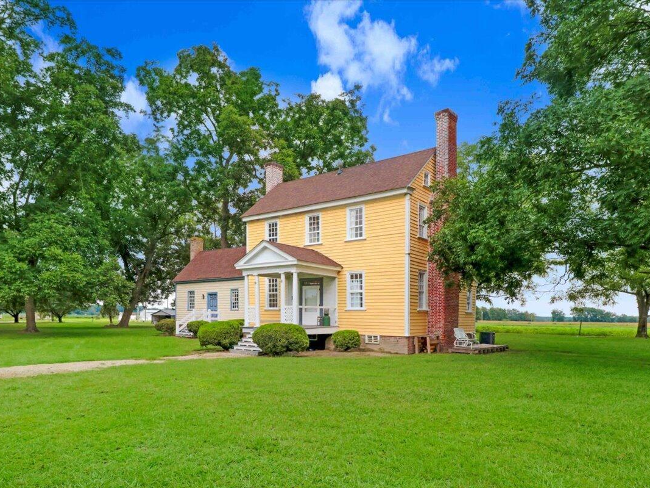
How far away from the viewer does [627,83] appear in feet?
35.8

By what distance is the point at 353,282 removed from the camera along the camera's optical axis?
2021 centimetres

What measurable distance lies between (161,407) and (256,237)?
17.0 meters

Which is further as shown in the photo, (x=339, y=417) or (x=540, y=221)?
(x=540, y=221)

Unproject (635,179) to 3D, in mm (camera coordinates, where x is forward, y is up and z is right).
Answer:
(11178, 1627, 7839)

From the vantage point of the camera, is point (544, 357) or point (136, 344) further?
point (136, 344)

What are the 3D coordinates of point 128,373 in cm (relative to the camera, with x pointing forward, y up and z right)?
(1110, -337, -515)

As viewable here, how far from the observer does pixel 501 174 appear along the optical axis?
13.8 meters

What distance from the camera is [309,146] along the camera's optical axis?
122ft

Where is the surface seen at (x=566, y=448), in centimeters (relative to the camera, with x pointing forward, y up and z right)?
(547, -255, 300)

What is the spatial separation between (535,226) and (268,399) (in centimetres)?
957

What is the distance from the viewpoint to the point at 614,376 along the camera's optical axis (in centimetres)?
1120

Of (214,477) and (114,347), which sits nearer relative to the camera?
(214,477)

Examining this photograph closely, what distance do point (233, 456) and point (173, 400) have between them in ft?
10.7

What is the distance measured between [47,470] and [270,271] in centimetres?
1512

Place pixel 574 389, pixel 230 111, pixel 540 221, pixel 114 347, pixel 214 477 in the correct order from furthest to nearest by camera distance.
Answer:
pixel 230 111, pixel 114 347, pixel 540 221, pixel 574 389, pixel 214 477

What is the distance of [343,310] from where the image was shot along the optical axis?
2024 centimetres

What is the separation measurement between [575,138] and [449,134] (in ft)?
28.7

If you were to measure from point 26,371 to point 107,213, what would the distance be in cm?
2286

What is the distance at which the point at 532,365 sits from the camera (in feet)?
43.1

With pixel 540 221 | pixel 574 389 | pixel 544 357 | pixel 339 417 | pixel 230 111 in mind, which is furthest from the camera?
pixel 230 111

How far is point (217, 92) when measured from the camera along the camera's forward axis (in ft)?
121

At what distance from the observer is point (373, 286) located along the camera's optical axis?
19396 millimetres
